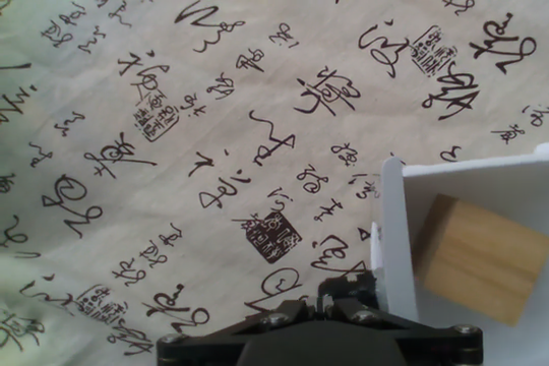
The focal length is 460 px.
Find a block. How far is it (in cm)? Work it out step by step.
Position in the image: (480, 254)
Opposite edges: (458, 302), (496, 214)
Size in the image = √((496 - 458)² + (302 - 214)²) = 96 px
Real size ≈ 5.7 cm
Distance = focal length × real size / size in the image = 460 × 5.7 / 96 = 27.3 cm
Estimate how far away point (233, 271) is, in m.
0.33
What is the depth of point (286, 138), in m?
0.33
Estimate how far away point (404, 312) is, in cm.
25.0
